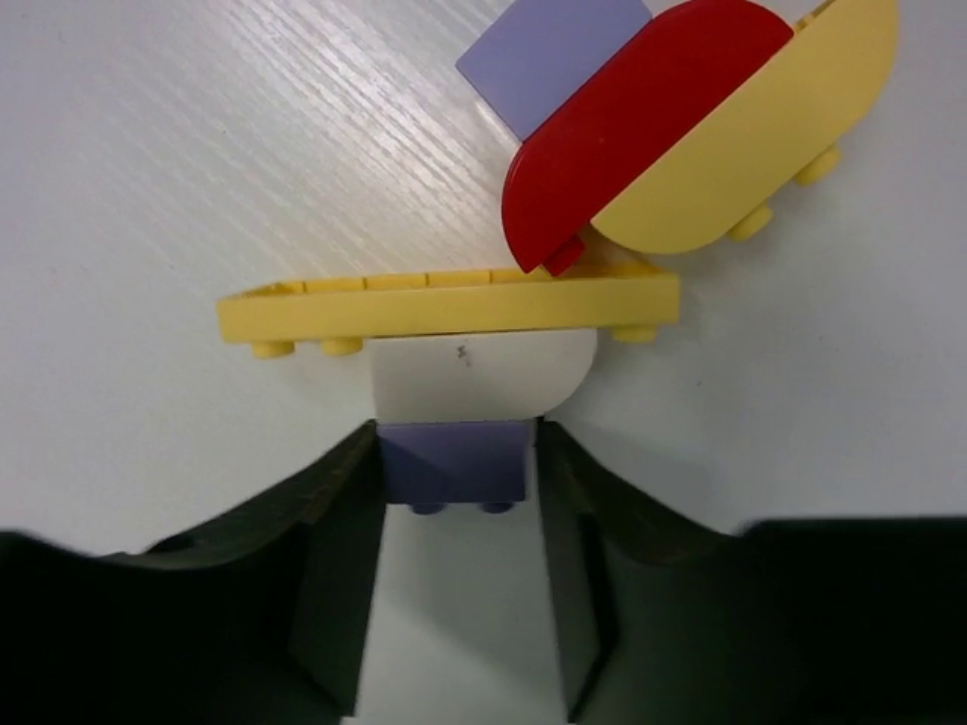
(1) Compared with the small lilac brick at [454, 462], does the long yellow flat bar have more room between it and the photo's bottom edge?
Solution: yes
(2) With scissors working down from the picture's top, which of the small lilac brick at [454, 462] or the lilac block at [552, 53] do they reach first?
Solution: the lilac block
